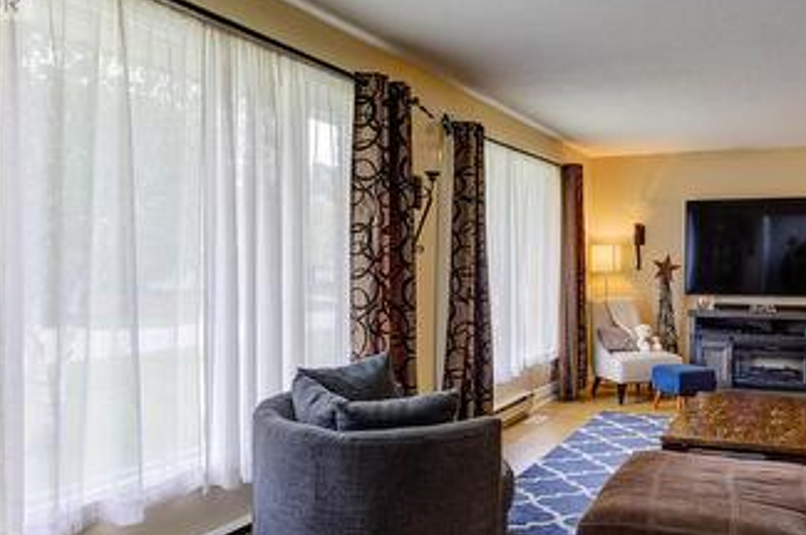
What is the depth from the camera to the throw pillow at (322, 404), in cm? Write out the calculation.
Edge pixels: (292, 380), (347, 402)
True size across the view ≈ 21.3 cm
Size in pixels = √((347 − 292)² + (402 − 380)²) = 59 px
Focal length ≈ 700 px
Distance from the camera = focal length × true size / size in pixels = 700 × 21.3 / 59 = 252.7 cm
